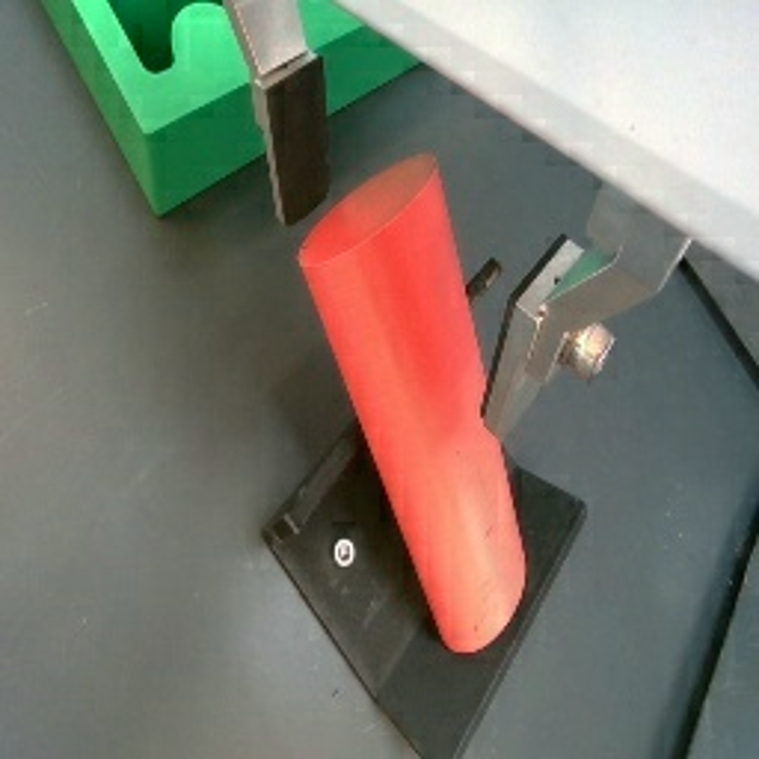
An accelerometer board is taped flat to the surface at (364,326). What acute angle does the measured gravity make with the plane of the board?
approx. 33°

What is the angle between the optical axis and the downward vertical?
approx. 26°

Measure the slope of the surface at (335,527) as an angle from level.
approx. 1°

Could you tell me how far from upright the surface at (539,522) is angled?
approx. 39°

